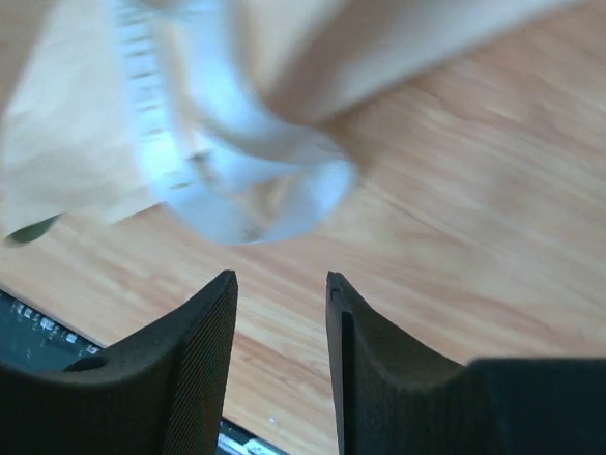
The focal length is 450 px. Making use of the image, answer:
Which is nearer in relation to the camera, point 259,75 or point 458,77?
point 259,75

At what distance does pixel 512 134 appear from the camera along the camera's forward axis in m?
0.223

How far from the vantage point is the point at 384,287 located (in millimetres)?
261

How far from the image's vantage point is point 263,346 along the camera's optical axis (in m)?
0.294

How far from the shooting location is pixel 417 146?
236mm

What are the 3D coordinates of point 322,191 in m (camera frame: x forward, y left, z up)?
(0.237, -0.010, 0.019)

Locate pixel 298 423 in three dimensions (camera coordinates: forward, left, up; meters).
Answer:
(0.303, 0.003, -0.133)

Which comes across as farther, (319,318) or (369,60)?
(319,318)

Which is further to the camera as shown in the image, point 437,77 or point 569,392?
point 437,77

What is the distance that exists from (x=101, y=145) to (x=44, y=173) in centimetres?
4.1

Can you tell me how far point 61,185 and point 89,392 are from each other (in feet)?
0.714

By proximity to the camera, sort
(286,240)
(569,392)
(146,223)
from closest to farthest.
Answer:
(569,392)
(286,240)
(146,223)

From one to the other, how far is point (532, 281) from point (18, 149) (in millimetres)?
298

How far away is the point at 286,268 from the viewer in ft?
0.902

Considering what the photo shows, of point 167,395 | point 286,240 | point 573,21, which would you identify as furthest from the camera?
point 286,240

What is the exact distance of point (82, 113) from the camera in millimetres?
232

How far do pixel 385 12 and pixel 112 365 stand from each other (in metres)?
0.209

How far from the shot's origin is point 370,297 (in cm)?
26.5

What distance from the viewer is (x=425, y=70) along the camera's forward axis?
0.225 meters

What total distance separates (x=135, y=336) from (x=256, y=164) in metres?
0.108

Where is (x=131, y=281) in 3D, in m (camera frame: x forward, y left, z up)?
(0.309, 0.120, -0.038)

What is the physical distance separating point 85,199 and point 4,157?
0.241ft

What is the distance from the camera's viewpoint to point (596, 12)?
0.658ft
